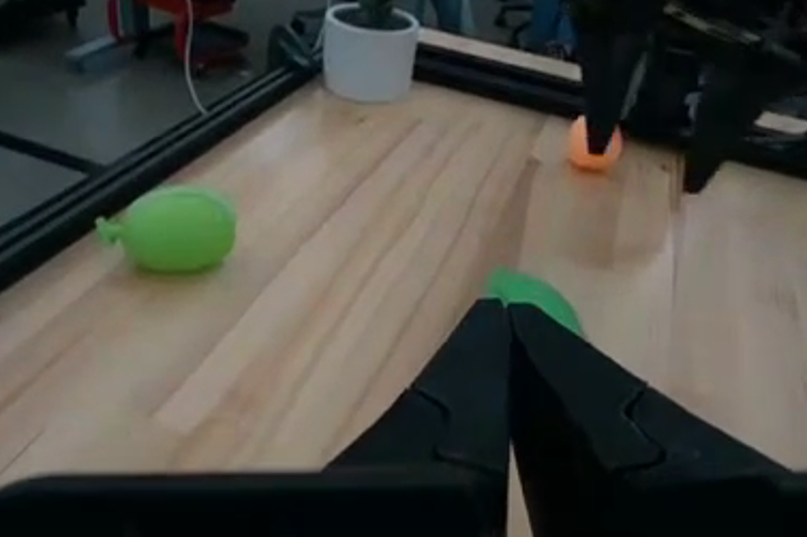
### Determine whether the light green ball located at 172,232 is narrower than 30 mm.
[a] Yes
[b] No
[b]

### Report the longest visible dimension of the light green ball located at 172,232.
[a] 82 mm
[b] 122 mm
[a]

